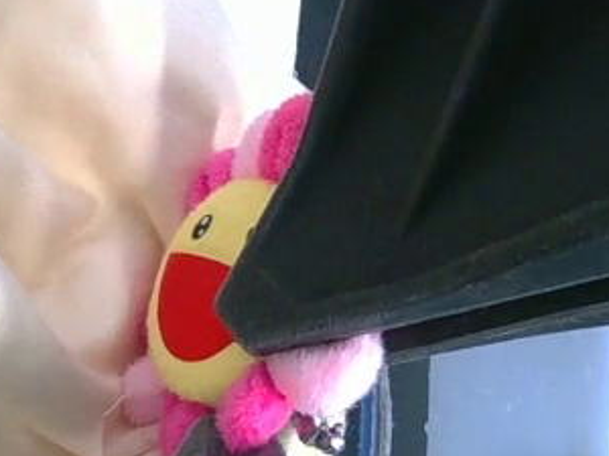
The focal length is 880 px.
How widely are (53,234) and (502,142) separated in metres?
0.11

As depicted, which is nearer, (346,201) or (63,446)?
(346,201)

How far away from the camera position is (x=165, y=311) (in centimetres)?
15.6

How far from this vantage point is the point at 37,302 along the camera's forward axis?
0.18 meters

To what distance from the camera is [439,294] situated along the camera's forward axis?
10.6 cm

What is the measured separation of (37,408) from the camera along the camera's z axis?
170 millimetres

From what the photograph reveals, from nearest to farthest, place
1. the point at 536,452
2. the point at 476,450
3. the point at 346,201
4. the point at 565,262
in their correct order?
the point at 565,262 → the point at 346,201 → the point at 476,450 → the point at 536,452

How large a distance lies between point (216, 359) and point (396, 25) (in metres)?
0.06

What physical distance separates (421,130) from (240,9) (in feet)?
0.53

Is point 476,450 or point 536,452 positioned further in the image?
point 536,452

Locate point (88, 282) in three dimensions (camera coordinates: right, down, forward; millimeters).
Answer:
(-46, 12, 184)

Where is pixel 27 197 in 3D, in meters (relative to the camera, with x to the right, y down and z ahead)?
(-0.055, -0.006, 0.174)

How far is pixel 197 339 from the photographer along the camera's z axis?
146 millimetres

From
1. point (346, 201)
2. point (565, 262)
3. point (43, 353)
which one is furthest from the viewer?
point (43, 353)

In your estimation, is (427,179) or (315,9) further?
(315,9)

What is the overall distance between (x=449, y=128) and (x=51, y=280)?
104 mm

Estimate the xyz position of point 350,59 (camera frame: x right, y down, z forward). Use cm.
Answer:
(0.6, -2.2, 11.9)

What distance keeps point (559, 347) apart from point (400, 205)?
477 mm

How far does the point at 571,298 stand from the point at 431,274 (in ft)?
0.06

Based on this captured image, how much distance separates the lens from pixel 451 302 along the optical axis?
0.11 m

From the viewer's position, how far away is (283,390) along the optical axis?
129 millimetres

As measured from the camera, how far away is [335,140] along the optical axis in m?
0.12

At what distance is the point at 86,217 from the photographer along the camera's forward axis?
0.18 metres
